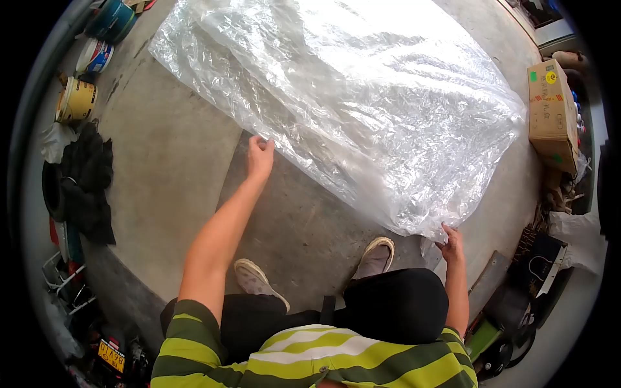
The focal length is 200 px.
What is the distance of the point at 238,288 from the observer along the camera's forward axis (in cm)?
67.4

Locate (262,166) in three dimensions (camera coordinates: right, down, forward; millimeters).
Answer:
(-117, -57, 464)

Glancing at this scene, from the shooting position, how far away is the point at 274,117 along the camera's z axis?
1.878 ft

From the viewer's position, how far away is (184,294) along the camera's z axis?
0.236m

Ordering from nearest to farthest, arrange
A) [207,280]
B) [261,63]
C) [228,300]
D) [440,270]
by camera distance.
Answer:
1. [207,280]
2. [228,300]
3. [261,63]
4. [440,270]

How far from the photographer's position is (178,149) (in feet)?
2.010

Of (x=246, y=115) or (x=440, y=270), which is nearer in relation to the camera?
(x=246, y=115)

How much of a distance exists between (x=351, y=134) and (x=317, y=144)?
0.352ft

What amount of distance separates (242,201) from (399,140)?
1.585ft

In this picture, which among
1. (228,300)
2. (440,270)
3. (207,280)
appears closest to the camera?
(207,280)

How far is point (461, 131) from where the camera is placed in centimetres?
54.0

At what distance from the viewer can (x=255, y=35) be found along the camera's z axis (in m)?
0.511

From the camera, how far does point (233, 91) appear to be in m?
0.560

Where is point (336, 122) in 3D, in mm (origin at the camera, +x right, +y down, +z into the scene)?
(73, -202, 561)

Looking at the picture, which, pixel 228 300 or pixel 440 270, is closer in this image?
pixel 228 300

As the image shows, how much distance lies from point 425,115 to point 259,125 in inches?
20.99

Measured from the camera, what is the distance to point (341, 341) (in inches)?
9.96

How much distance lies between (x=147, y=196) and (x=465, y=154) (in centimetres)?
131.4

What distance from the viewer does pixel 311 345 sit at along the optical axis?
259 millimetres

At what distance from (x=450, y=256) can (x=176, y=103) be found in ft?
3.511

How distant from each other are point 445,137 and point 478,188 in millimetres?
219

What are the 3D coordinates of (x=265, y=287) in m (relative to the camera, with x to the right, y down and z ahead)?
(-0.160, 0.338, 0.619)

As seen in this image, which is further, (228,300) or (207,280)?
(228,300)
